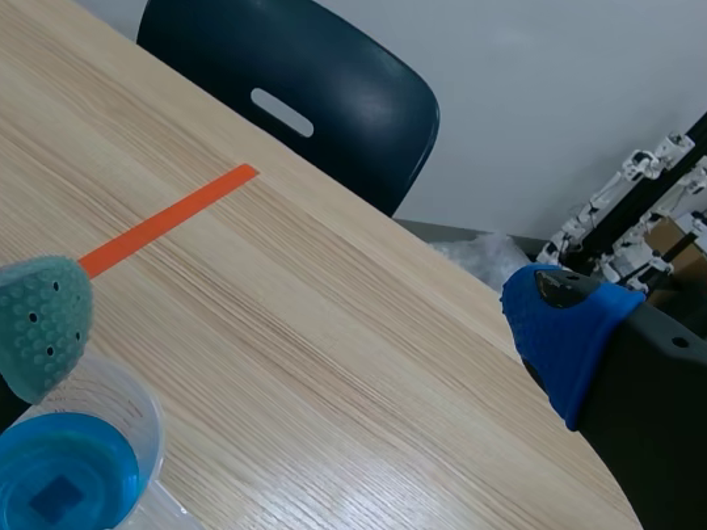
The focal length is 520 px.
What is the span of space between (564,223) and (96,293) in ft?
5.721

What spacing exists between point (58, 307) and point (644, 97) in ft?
5.547

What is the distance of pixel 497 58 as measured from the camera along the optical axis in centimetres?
125.4

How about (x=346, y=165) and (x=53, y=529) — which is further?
(x=346, y=165)

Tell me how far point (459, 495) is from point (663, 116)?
1.557m

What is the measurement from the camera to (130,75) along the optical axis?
54.7 cm

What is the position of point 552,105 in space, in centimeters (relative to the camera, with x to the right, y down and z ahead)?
(54.4, -43.5, 140.3)

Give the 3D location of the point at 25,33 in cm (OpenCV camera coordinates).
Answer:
(-34.2, -24.2, 52.5)

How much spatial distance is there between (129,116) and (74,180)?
0.111 meters

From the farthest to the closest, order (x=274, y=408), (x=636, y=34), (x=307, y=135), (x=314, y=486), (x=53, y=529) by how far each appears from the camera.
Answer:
(x=636, y=34)
(x=307, y=135)
(x=274, y=408)
(x=314, y=486)
(x=53, y=529)

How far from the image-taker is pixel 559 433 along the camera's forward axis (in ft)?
1.460

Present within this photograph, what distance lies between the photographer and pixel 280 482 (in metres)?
0.327

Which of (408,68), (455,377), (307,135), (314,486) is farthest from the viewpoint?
(307,135)

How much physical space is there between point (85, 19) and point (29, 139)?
0.767 ft

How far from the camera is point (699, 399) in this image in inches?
2.73

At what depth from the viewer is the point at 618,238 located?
1.747 m

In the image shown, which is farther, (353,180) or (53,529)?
(353,180)

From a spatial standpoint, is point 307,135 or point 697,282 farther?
point 697,282

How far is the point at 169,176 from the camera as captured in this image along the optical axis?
1.536 feet

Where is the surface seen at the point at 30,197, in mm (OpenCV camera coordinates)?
(-253, -53, 395)

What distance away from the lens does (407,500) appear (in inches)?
13.85

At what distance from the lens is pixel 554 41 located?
4.103 ft

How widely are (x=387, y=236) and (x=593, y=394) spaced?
442 mm
